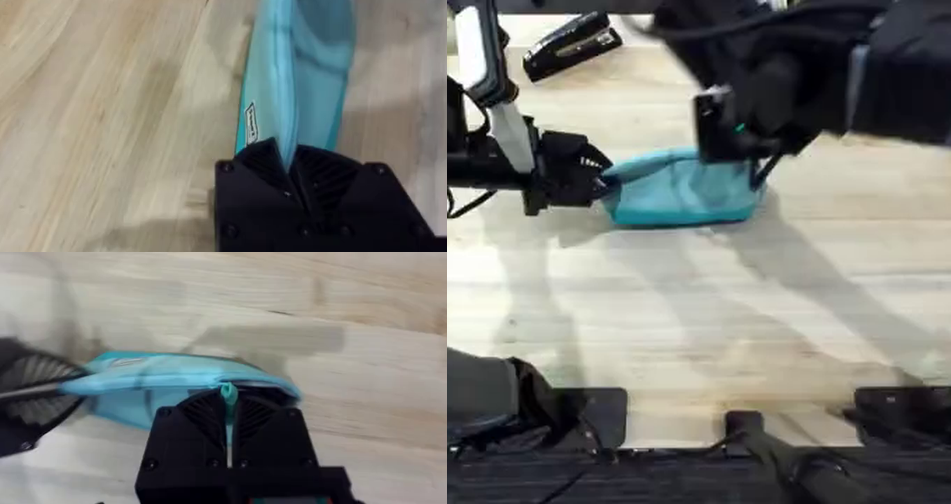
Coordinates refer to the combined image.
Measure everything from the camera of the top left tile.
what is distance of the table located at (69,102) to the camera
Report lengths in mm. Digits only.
291
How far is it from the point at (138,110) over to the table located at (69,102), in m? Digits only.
0.069
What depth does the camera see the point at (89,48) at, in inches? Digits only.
12.4
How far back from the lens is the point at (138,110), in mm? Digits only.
289
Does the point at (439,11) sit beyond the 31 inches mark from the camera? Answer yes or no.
No
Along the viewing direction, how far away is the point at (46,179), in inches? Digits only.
10.3
